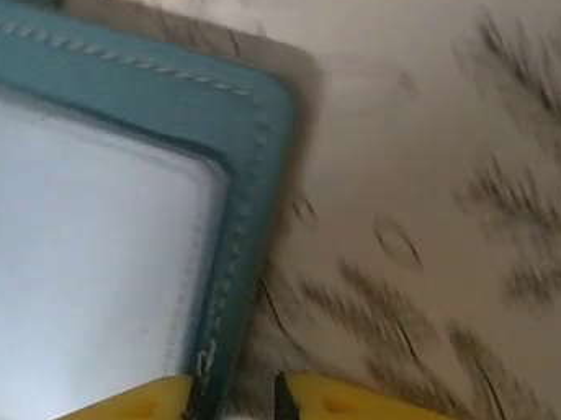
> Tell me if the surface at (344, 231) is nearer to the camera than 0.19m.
yes
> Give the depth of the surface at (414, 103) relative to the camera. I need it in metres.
0.079m
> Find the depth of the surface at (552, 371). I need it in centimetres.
8.1cm
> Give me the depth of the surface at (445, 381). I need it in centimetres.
8.7cm
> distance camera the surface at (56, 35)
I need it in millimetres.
92mm
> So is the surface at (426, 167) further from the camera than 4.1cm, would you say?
yes
